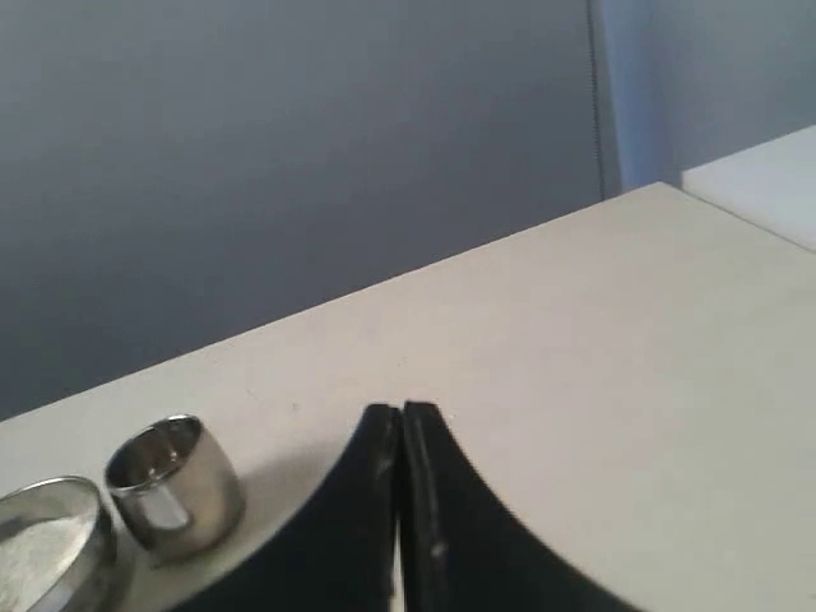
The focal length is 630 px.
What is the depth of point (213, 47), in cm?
76.9
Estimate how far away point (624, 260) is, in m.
0.57
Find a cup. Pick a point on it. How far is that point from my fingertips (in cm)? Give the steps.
Where the fingertips would meet: pixel (403, 447), depth ~ 12.0 cm
Cup: pixel (176, 487), depth ~ 40.1 cm
Forward = object depth - fingertip depth = 40.1 - 12.0 = 28.1 cm
Right of the fingertips ~ -14.5 cm
Down from the fingertips ~ 9.9 cm
Total distance = sqrt(forward**2 + right**2 + down**2) = sqrt(28.1**2 + (-14.5)**2 + 9.9**2) = 33.1 cm
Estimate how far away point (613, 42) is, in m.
0.93
